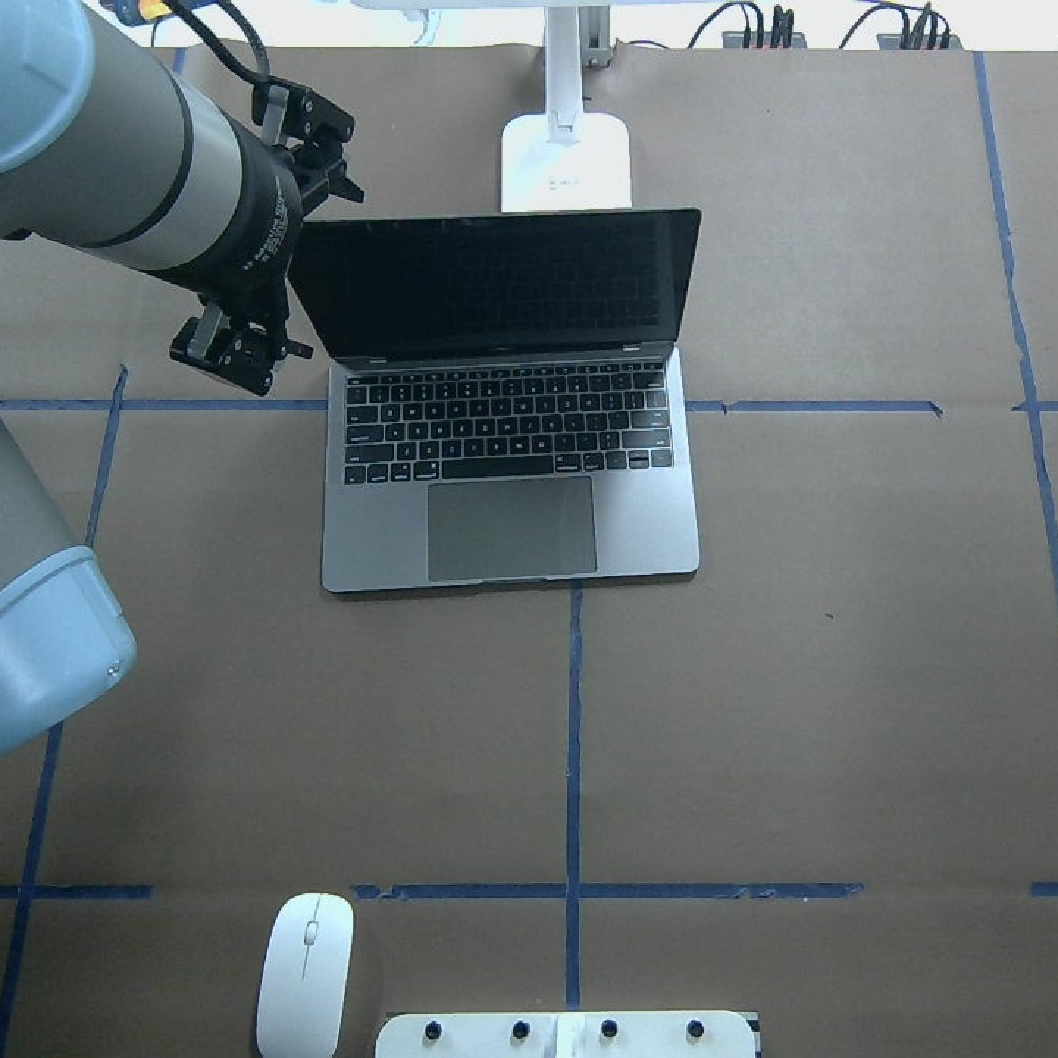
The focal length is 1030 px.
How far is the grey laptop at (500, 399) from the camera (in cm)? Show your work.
Edge pixels: (324, 404), (675, 394)
Real span: about 30.3 cm
Apparent span = sqrt((675 - 324)^2 + (404 - 394)^2) = 351 px
Distance from the camera = focal length * real span / apparent span = 1030 * 30.3 / 351 = 88.9 cm
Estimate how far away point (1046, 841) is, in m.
0.771
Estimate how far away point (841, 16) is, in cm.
119.4
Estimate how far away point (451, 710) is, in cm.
80.0
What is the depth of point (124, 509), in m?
0.858
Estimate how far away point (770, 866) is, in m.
0.765
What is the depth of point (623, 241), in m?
0.930
